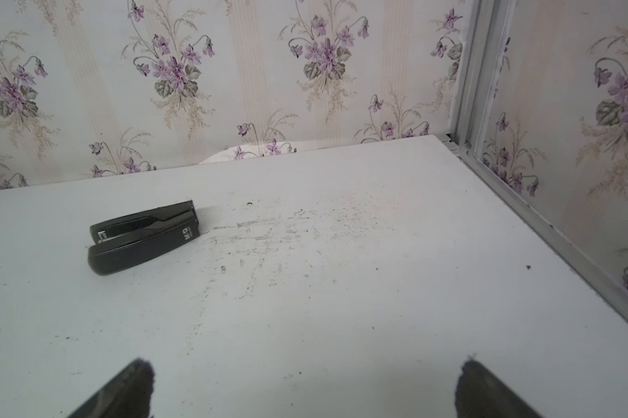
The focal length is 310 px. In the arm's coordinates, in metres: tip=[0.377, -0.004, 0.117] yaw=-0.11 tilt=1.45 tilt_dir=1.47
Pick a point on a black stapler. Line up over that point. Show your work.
Black stapler: pixel (144, 236)
Going straight down, the gripper lands: below the picture
Offset right in the picture ~ -0.161 m
Offset up in the picture ~ 0.183 m
Picture right, in the arm's axes = (cos(yaw), sin(yaw)) = (cos(-0.11), sin(-0.11)) = (0.994, -0.110)
Picture up, in the arm's axes = (-sin(yaw), cos(yaw)) = (0.110, 0.994)
Move = offset right * picture right + offset up * picture up = -0.161 * (0.994, -0.110) + 0.183 * (0.110, 0.994) = (-0.140, 0.200) m
Goal = tip + move = (0.377, -0.004) + (-0.140, 0.200) = (0.237, 0.196) m
Distance to move = sqrt((-0.140)**2 + 0.200**2) = 0.244 m
Lined up already (within 0.02 m)? 0.244 >= 0.02, so no
